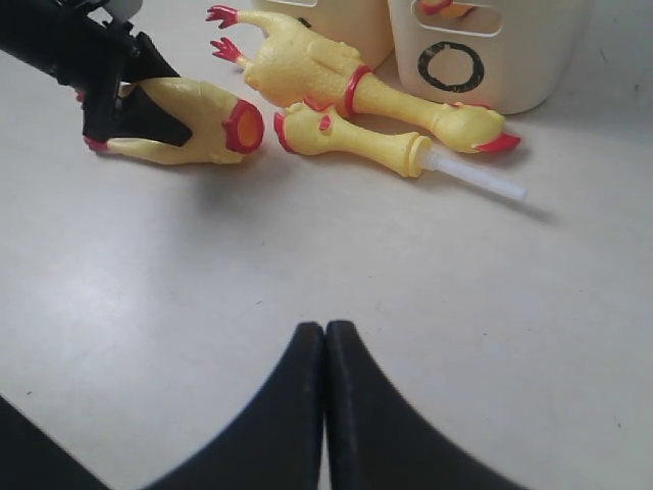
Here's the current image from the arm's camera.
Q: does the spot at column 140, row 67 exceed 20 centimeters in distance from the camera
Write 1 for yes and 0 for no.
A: 1
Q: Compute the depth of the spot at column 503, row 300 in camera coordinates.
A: 38.0 centimeters
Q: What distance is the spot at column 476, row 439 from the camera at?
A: 32.6 centimeters
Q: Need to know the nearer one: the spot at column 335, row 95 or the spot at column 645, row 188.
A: the spot at column 645, row 188
